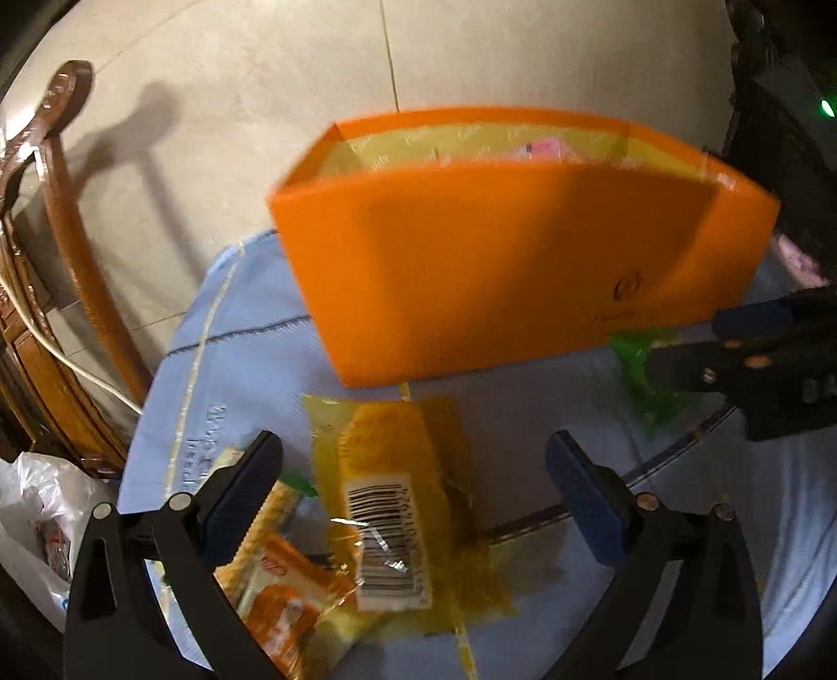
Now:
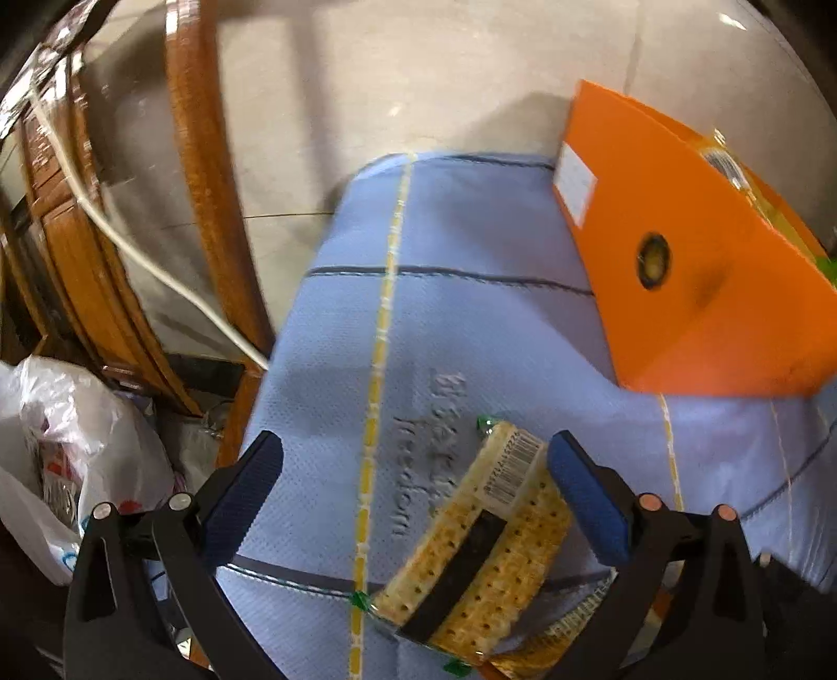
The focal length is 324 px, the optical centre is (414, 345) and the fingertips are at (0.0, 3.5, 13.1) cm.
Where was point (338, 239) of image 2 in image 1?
[183, 327]
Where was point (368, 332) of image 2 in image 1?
[183, 390]
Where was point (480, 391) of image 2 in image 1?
[234, 412]
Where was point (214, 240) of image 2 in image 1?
[112, 347]
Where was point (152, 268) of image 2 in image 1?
[88, 376]
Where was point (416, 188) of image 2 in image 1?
[239, 270]
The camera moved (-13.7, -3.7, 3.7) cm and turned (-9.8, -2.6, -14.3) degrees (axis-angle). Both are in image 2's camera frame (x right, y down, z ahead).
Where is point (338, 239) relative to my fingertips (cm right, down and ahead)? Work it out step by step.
Same point in image 1: (183, 327)
Lens distortion: too large to triangulate
Depth by eye ≈ 20.6 cm
Right of the camera ≈ -5.1 cm
Down from the camera ≈ -7.1 cm
Offset = (right, down, depth) − fingertips = (-5.1, -7.1, 20.6) − (0.0, 3.5, 13.1) = (-5.1, -10.6, 7.5) cm
If I closed now, would that point be between the fingertips? no
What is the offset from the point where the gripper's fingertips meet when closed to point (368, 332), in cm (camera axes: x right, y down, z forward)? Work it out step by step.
Same point in image 1: (183, 390)
Lens distortion: too large to triangulate
Depth by eye ≈ 16.4 cm
Right of the camera = (x − centre x) × depth / focal length = (368 − 414) × 16.4 / 324 = -2.3 cm
Down from the camera = (y − centre y) × depth / focal length = (332 − 345) × 16.4 / 324 = -0.7 cm
Offset = (right, down, depth) − fingertips = (-2.3, -0.7, 16.4) − (0.0, 3.5, 13.1) = (-2.3, -4.2, 3.3) cm
If I closed now, would that point be between the fingertips? no
